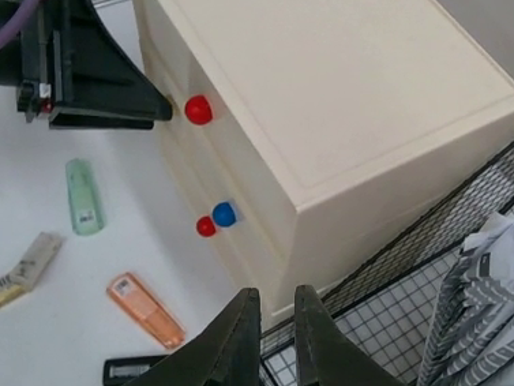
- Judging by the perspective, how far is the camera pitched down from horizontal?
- 58 deg
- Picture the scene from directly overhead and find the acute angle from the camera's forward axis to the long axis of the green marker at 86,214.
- 23 deg
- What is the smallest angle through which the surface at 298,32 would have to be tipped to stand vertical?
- 89 deg
